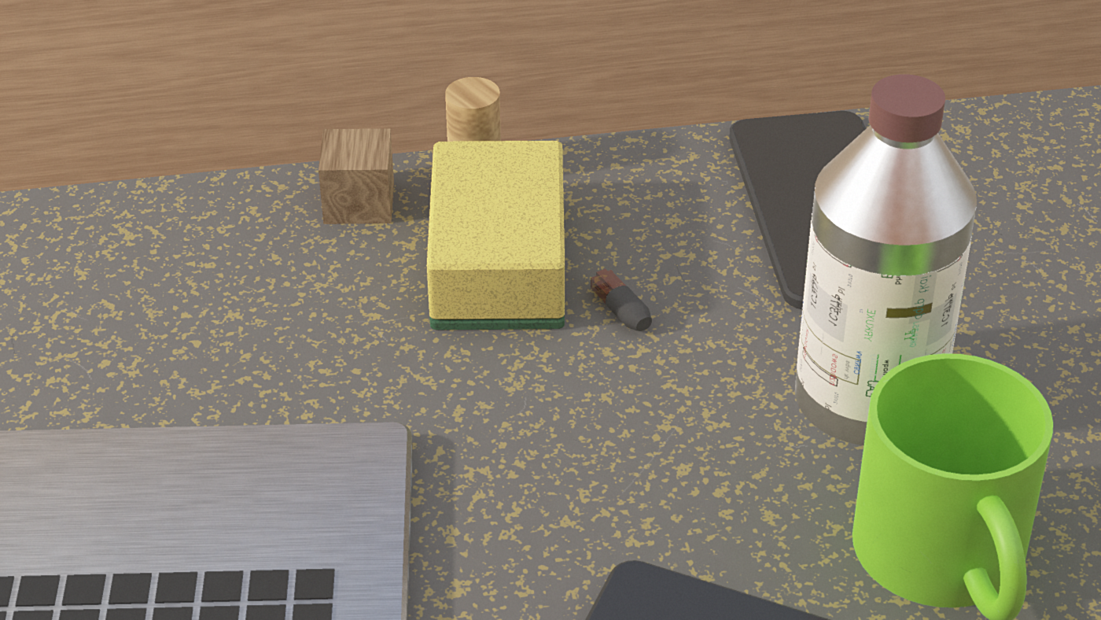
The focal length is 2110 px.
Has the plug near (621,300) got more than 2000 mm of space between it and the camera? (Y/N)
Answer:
N.
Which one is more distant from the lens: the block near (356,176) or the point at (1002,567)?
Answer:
The block near (356,176).
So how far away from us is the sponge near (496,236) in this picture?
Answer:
1000 mm.
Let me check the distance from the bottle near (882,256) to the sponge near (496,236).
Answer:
204 mm.
